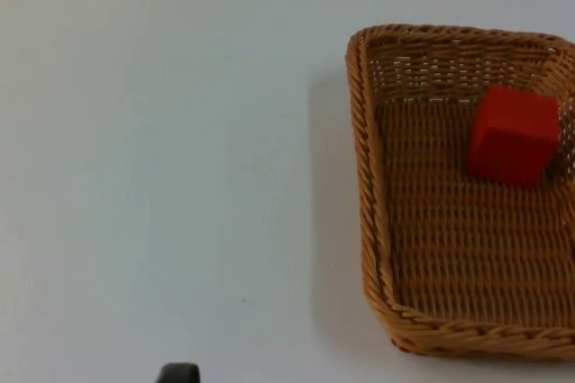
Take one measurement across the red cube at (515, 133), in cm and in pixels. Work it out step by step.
Physical span ≈ 6.7 cm
Edges: (505, 183), (524, 91)
Span in the image = √((524 - 505)² + (183 - 91)²) = 94 px
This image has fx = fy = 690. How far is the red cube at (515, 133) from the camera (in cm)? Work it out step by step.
Depth = focal length × physical span / span in the image = 690 × 6.7 / 94 = 49.2 cm
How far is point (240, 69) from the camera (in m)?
0.626
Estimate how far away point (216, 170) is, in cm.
54.1
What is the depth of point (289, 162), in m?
0.550
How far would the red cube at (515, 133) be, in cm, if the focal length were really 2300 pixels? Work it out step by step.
Depth = focal length × physical span / span in the image = 2300 × 6.7 / 94 = 163.9 cm
